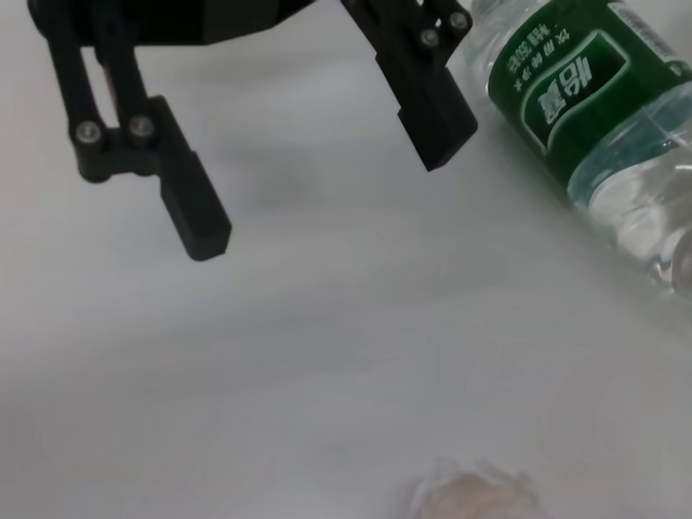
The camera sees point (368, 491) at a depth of 21.5 centimeters.
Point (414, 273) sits 25.3 centimeters from the camera.
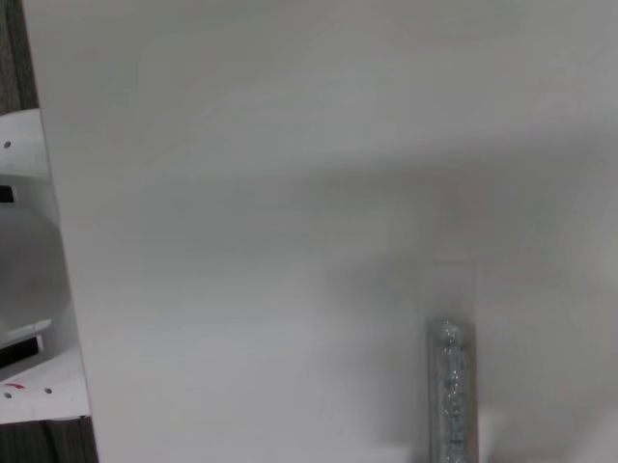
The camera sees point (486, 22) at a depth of 18.1 centimeters.
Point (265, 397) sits 19.5 centimeters from the camera.
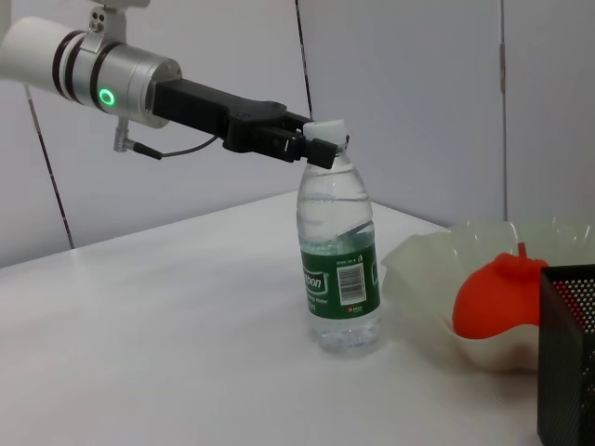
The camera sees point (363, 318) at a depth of 44.2 centimeters.
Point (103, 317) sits 59.1 centimeters from the camera.
